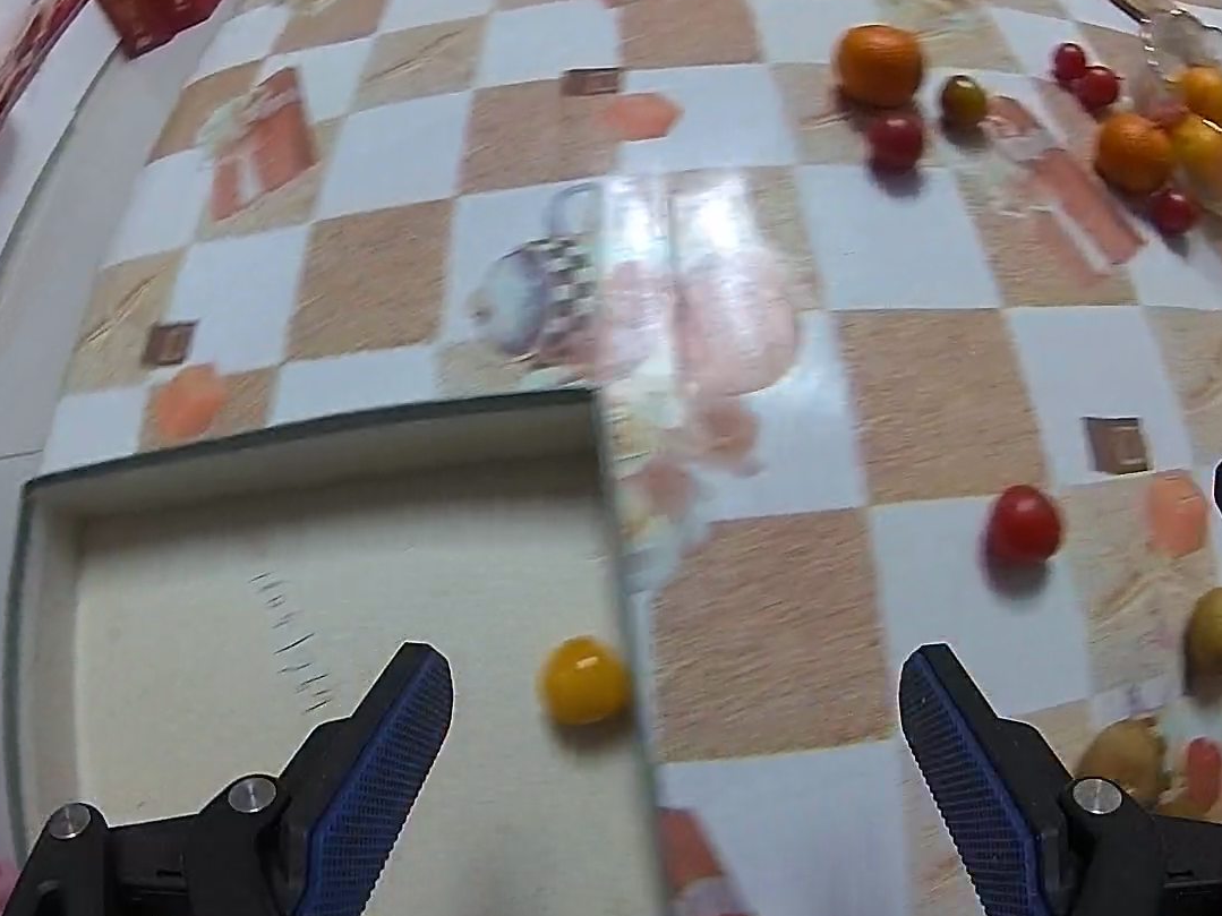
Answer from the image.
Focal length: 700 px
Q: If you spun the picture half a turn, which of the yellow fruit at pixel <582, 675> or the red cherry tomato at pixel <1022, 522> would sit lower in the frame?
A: the red cherry tomato
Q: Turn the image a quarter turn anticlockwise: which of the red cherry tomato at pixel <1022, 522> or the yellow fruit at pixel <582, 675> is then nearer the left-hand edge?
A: the red cherry tomato
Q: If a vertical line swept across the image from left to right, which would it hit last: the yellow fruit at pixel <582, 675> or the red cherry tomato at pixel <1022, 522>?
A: the red cherry tomato
